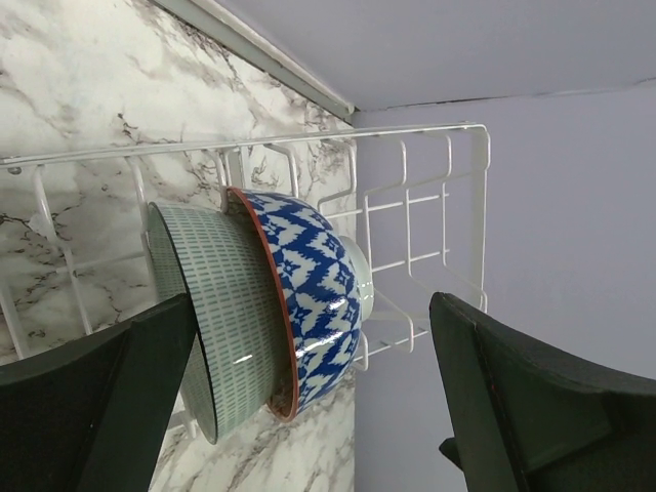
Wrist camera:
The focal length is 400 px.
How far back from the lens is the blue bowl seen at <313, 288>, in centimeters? 15.5
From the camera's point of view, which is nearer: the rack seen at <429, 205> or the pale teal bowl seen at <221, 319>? pale teal bowl
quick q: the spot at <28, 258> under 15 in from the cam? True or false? True
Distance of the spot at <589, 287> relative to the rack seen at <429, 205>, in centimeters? 26.9
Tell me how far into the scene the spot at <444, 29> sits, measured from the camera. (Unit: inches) 15.8
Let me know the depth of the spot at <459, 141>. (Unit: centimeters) 65.0
